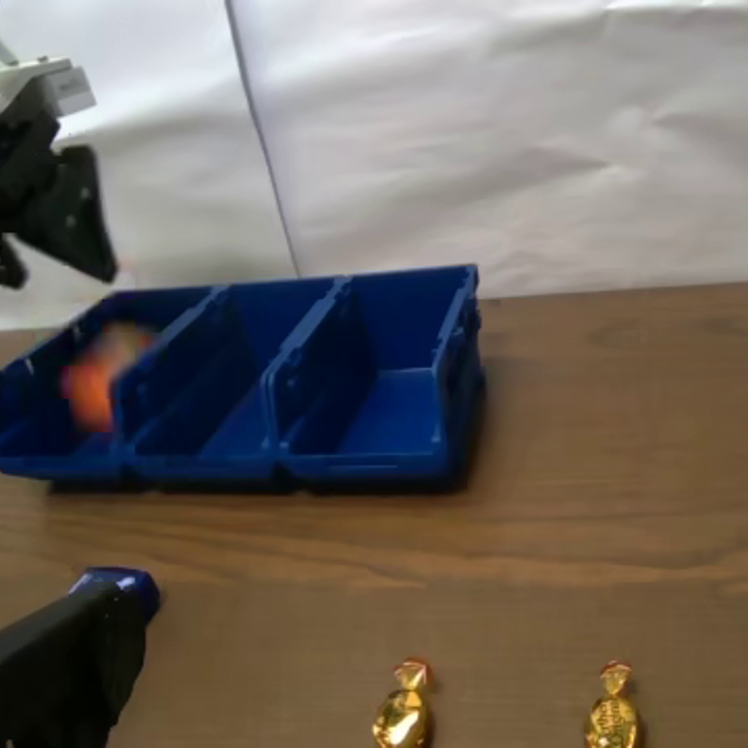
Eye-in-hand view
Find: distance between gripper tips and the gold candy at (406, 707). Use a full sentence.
The gold candy at (406, 707) lies roughly 0.194 m from the fingertips.
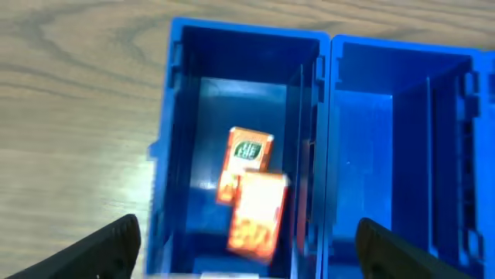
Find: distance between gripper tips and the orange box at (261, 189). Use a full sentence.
The orange box at (261, 189) lies roughly 0.079 m from the fingertips.
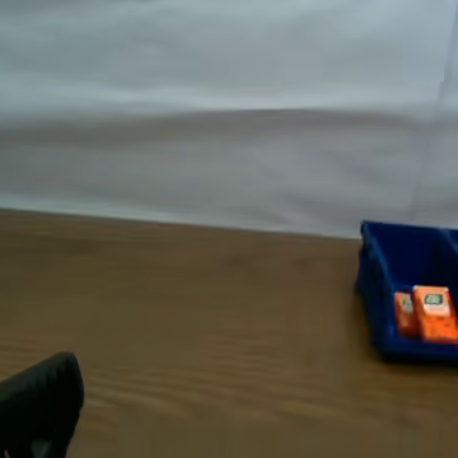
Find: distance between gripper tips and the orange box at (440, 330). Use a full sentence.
The orange box at (440, 330) lies roughly 0.334 m from the fingertips.
